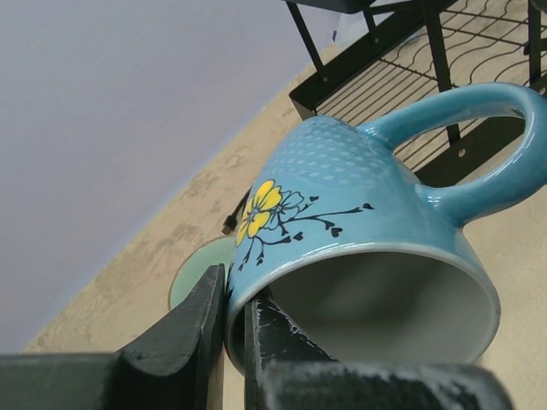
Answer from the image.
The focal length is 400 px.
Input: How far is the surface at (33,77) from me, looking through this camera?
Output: 543 mm.
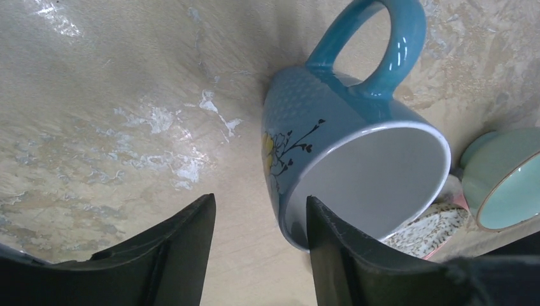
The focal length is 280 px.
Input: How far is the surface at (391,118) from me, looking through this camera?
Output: 101 mm.
